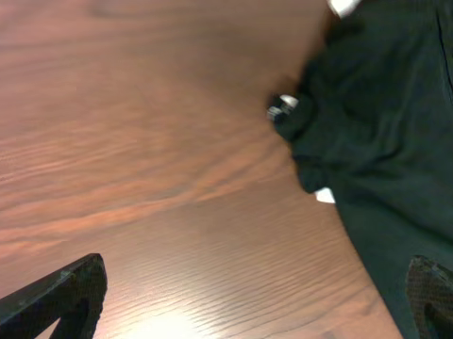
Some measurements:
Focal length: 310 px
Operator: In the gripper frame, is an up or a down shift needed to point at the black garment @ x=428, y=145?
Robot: down
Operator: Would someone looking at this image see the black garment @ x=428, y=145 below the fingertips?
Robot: no
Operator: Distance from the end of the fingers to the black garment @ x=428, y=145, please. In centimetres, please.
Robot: 35 cm
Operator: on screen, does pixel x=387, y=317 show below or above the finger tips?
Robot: below
